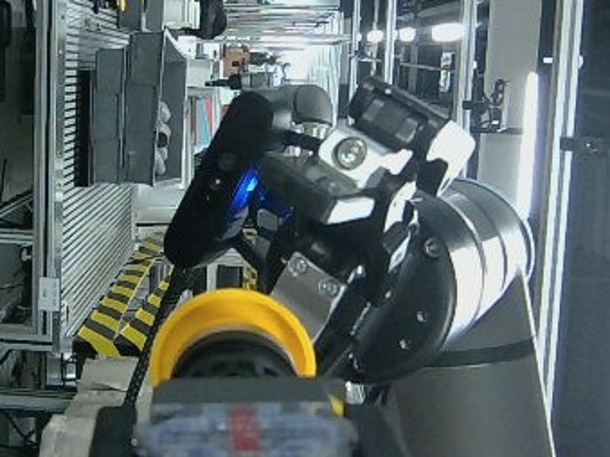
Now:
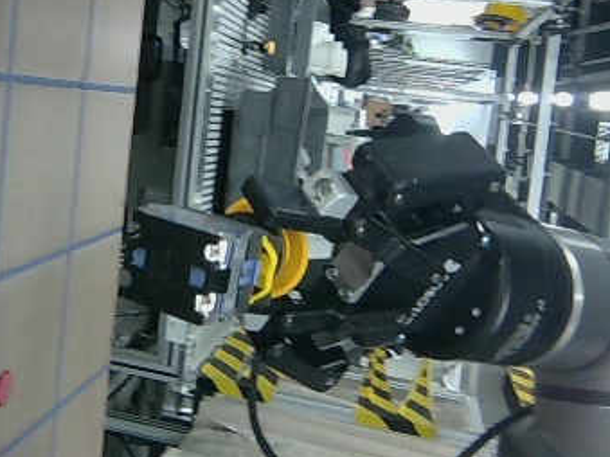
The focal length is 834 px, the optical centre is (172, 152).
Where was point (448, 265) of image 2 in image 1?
moved
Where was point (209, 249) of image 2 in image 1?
moved
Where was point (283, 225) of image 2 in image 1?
moved
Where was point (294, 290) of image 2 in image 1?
moved
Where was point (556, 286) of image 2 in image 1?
moved
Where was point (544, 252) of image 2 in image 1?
moved
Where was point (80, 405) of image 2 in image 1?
out of view
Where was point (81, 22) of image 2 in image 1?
out of view
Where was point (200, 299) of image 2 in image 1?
moved
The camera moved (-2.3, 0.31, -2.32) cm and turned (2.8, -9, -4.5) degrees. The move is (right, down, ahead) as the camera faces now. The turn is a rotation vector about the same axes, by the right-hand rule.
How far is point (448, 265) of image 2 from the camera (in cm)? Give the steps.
In image 1: it moved, so can't triangulate
Depth ~ 38.6 cm
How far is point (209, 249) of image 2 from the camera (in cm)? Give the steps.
In image 1: it moved, so can't triangulate
Depth ~ 36.1 cm
